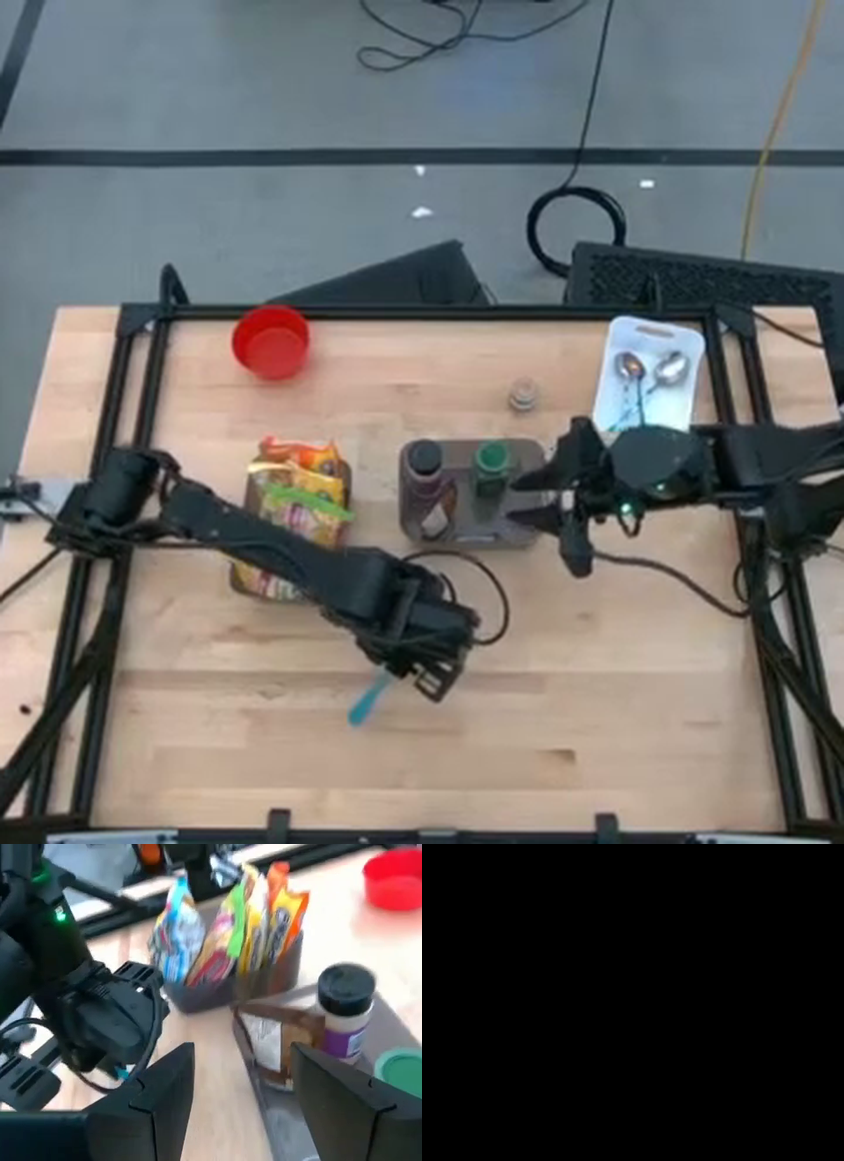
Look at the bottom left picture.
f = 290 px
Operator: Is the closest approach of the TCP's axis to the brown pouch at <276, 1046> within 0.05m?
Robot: No.
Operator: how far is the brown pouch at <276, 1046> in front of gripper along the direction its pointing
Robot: 12cm.
